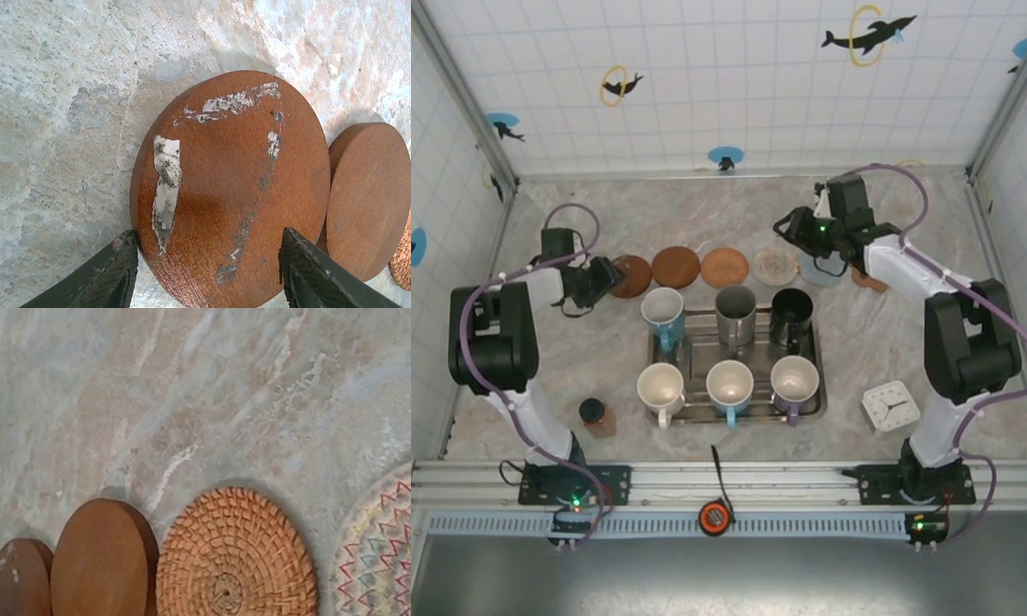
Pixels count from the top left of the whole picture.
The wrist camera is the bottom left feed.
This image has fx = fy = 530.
Question: Which is at less depth: the woven coaster seen at (236,590) or the plain brown coaster seen at (103,581)?
1: the plain brown coaster 2: the woven coaster
Answer: 2

Question: I want to know how far the spot at pixel (339,360) is from the camera.
1: 25.6 cm 2: 14.9 cm
Answer: 1

Question: I'd like the distance from the camera to the spot at pixel (179,345).
1: 48.4 cm 2: 16.6 cm 3: 33.8 cm 4: 23.7 cm
Answer: 3

Question: How distant is the woven coaster seen at (236,590) from the plain brown coaster seen at (103,581)?
1: 6.7 cm 2: 27.0 cm 3: 17.0 cm 4: 10.7 cm
Answer: 4

Question: How far away does the spot at pixel (59,311) sit from the point where this was shot?
1: 81.3 cm 2: 45.5 cm 3: 25.5 cm
Answer: 2

Question: whether the spot at pixel (134,570) is farther from the viewer than the spot at pixel (391,360)
1: No 2: Yes
Answer: 2

